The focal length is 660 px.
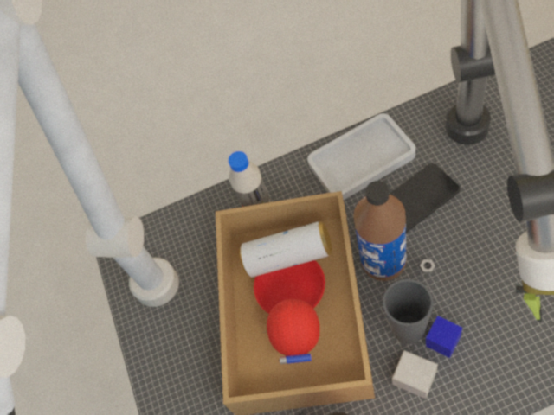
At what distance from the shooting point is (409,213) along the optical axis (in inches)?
41.33

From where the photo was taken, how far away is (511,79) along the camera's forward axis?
2.457ft

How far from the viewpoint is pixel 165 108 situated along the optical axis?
2.102 metres

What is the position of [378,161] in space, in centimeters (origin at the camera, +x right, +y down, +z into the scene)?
(17.2, -7.8, 111.4)

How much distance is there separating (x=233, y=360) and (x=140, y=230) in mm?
230

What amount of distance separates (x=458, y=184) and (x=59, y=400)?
1.175m

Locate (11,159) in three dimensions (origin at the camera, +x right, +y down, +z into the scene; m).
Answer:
(-0.258, -0.047, 0.641)

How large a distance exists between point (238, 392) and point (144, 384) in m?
0.149

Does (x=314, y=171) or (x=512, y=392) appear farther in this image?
(x=314, y=171)

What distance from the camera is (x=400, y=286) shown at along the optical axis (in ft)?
2.950

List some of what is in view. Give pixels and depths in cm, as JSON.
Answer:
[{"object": "phone", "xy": [425, 194], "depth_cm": 106.2}, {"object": "bottle", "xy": [247, 181], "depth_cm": 101.1}, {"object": "can", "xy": [286, 249], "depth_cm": 97.4}, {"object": "block", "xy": [443, 336], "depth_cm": 91.5}]

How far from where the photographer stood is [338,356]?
37.88 inches

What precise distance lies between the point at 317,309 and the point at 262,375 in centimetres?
12.9

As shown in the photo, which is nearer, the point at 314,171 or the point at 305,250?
the point at 305,250

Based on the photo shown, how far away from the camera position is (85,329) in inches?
69.56

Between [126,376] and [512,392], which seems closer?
[512,392]

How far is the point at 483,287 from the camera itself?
97.8cm

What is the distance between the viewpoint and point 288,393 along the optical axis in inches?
34.49
